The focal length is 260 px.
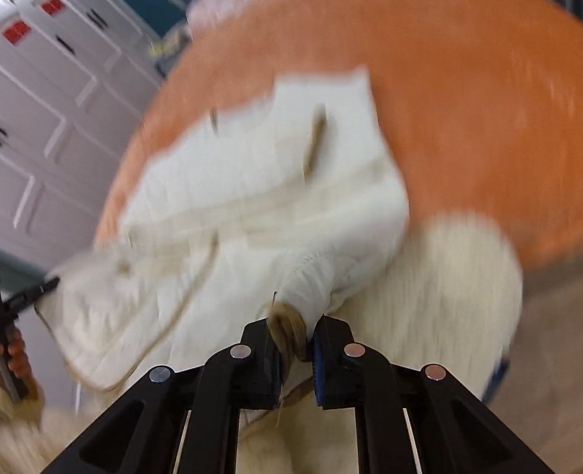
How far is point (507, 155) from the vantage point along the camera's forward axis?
226mm

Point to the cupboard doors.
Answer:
[20,91]

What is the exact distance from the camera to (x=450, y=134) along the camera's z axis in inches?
10.74

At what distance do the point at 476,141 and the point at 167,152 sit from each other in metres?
0.592

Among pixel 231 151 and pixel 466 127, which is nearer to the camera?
pixel 466 127

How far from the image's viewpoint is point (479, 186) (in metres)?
0.235

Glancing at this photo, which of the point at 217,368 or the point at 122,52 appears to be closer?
the point at 217,368

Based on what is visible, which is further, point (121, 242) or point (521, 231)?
point (121, 242)

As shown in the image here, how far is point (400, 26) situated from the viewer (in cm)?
41.9

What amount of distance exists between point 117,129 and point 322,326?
1.795m

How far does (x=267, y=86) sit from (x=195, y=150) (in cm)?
21.9

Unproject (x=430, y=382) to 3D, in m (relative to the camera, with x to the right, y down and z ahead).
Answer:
(0.042, 0.045, 0.063)

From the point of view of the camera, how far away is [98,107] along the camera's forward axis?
3.773 ft

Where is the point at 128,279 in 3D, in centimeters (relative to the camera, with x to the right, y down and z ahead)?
(-27.1, 7.0, 37.4)

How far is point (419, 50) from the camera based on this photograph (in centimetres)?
36.1

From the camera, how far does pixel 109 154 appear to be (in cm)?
124.6

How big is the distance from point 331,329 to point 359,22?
2.383 feet

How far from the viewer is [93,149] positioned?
113.9 centimetres
